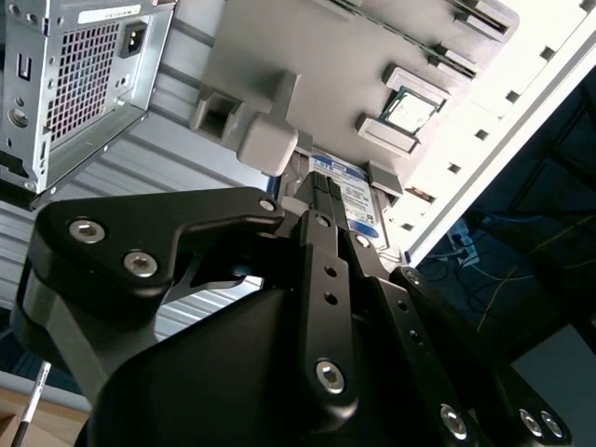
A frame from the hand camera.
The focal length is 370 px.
Is the distance from the camera to pixel column 358, row 34 smaller than the distance from the camera to pixel column 150, row 336? Yes or no?
no
For this image, determine the depth of pixel column 592, row 138.
112.8 centimeters
Work out which of pixel column 309, row 231 and pixel column 157, row 95 is closer to the camera.
pixel column 309, row 231
How distant is pixel column 592, row 138 from pixel column 150, row 336?
144.4 centimeters
How far from the camera would you say pixel column 339, row 21 is?
29.6 centimeters
Measure the straight-line distance from pixel column 358, row 34 to pixel column 309, row 231.
24.8 centimeters
How far into the scene is pixel column 188, row 141, counting from the camera?
36.6 centimeters
Measure how far pixel column 339, row 21 and pixel column 157, row 95 are from each other.
17.6 centimeters
